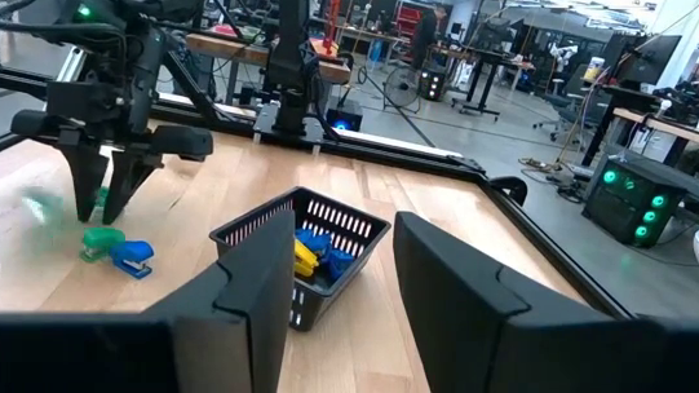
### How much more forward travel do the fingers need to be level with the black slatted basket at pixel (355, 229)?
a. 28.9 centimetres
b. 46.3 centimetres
a.

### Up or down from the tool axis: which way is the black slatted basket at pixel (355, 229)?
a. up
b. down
b.

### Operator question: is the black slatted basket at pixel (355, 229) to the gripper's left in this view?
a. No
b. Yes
a.

